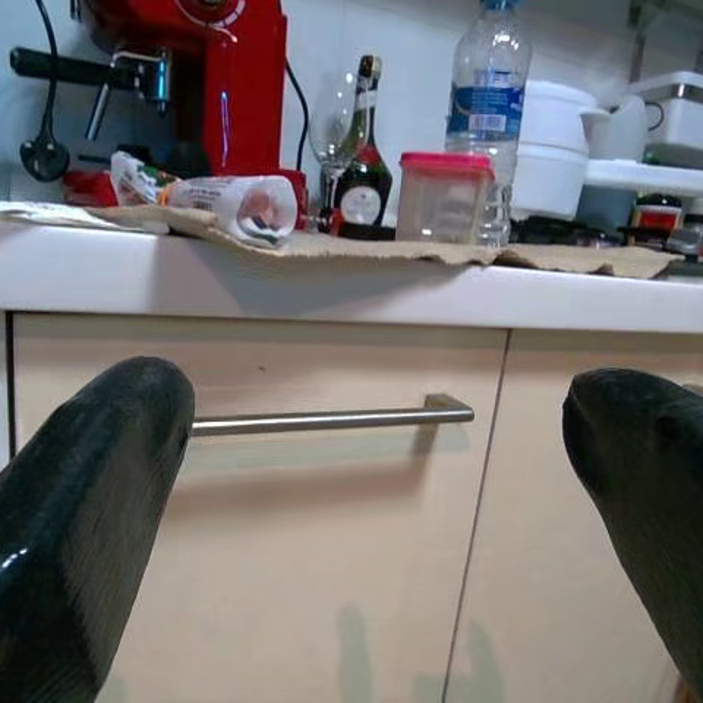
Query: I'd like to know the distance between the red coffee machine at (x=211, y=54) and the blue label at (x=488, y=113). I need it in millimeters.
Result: 311
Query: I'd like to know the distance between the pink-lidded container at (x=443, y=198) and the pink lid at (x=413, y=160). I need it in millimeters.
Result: 35
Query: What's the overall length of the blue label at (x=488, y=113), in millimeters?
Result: 57
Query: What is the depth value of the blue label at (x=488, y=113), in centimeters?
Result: 49.3
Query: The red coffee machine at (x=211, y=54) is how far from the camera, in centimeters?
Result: 62.5
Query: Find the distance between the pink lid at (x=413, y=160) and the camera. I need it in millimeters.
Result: 428
